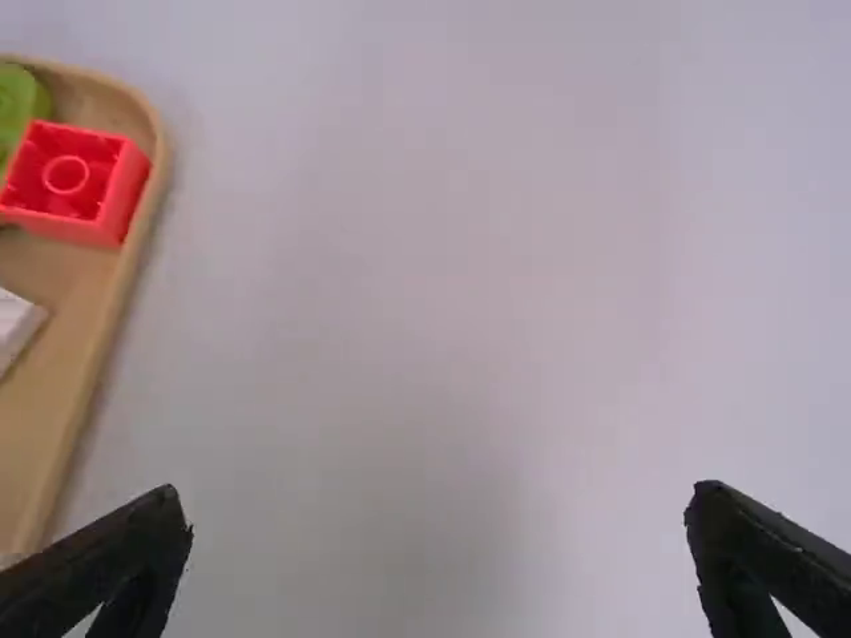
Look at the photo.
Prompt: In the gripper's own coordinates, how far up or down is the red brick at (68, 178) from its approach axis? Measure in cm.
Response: 4.3cm up.

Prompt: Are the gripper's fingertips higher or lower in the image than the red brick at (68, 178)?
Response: Lower.

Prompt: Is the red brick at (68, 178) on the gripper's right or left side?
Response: Left.

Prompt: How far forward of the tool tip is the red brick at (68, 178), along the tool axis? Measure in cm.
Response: 9.5cm.

